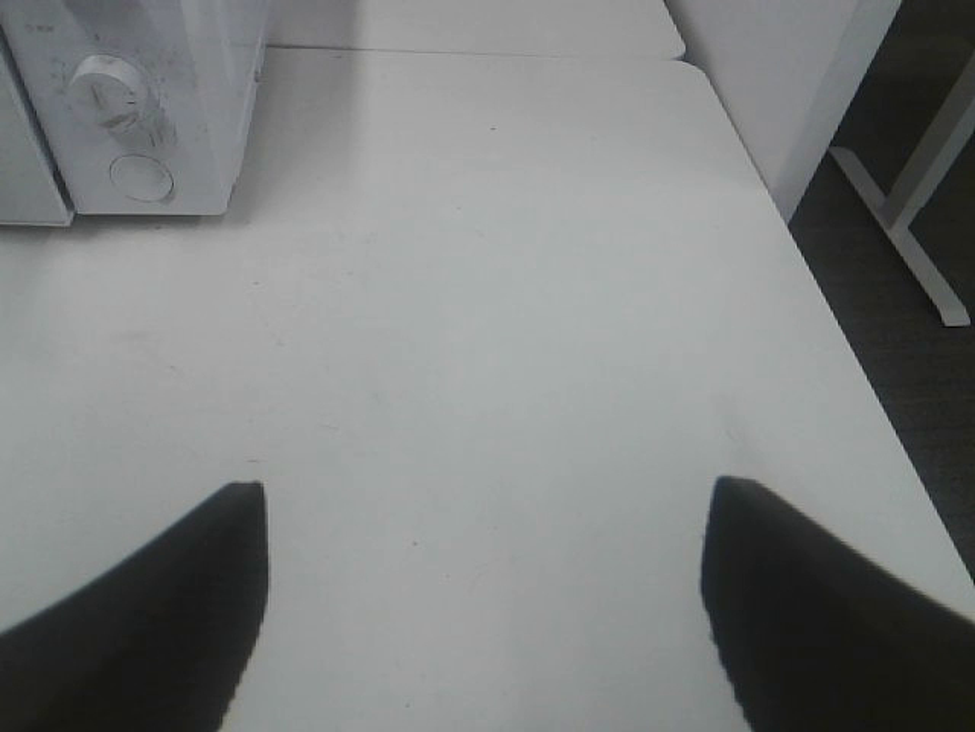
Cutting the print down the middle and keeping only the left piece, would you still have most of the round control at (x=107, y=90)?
Yes.
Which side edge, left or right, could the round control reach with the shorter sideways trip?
Left.
